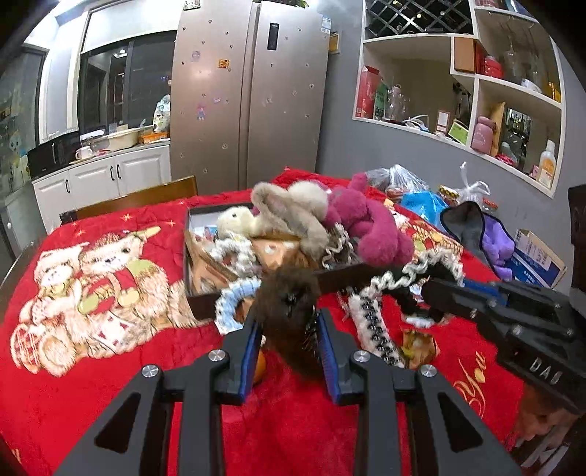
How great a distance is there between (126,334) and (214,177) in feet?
3.850

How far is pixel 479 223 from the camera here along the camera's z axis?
0.380m

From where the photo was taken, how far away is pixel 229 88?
36.90 inches

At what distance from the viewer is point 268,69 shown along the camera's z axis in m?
0.936

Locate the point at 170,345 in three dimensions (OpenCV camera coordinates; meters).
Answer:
(-0.120, 0.094, 0.191)

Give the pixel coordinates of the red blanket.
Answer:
[92,385]

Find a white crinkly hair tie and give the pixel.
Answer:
(388,282)

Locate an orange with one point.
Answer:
[259, 366]

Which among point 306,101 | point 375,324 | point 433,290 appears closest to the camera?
point 433,290

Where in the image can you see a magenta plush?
(370, 227)

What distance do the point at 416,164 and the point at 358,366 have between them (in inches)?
38.45

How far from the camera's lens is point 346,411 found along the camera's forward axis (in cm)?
15.4

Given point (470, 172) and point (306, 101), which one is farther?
point (306, 101)

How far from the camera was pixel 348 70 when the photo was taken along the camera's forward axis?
95.8cm

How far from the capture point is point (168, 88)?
1331 mm

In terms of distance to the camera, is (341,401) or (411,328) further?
(411,328)

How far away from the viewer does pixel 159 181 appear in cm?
142.0

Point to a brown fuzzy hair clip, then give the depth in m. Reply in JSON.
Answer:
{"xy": [288, 311], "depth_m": 0.101}

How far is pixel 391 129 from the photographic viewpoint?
0.858 metres

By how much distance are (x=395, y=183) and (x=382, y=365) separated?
70.5cm

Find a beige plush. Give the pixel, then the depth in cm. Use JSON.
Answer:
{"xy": [293, 209], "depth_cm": 26.3}

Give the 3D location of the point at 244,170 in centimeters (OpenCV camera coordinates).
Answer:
(-26.1, -48.6, 125.1)

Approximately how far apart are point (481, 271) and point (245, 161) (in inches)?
48.84
